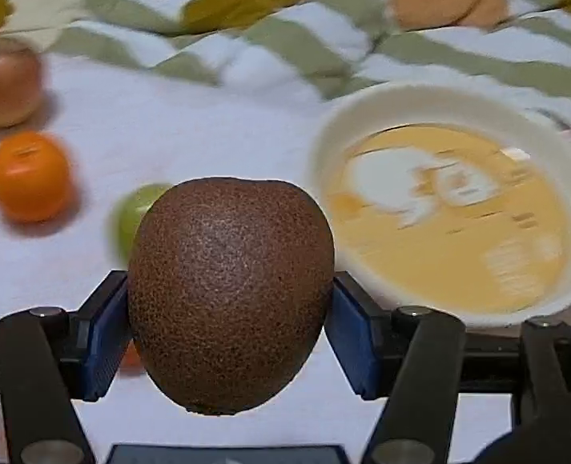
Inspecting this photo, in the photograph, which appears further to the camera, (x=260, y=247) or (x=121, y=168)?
(x=121, y=168)

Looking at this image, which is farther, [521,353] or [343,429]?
[343,429]

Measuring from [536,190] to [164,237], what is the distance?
323 mm

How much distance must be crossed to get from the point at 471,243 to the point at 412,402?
0.963ft

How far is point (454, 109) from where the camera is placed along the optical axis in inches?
16.16

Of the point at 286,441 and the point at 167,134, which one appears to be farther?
the point at 167,134

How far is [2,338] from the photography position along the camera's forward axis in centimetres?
8.9

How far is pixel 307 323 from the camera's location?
126 millimetres

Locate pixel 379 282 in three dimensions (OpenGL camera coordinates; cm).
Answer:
(4.7, -2.6, -29.5)

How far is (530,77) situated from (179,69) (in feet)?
1.61

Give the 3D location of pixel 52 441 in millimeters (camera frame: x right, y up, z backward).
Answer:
(-26, -25, -63)

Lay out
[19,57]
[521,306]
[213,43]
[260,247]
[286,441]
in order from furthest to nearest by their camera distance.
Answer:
[213,43] → [19,57] → [521,306] → [286,441] → [260,247]

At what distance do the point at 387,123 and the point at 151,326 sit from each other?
0.32 m

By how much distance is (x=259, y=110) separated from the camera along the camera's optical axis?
42.8 cm

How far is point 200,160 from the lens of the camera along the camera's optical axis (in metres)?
0.39

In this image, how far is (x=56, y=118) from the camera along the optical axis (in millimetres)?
407

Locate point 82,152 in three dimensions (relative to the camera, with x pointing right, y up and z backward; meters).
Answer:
(-0.137, 0.053, -0.388)

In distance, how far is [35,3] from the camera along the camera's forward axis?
80.4cm

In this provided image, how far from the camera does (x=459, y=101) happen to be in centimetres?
40.8

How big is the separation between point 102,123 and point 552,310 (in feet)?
1.04

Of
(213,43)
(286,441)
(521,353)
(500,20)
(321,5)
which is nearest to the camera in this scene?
(521,353)

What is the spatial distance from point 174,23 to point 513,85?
1.616ft

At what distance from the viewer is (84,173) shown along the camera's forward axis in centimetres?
37.6
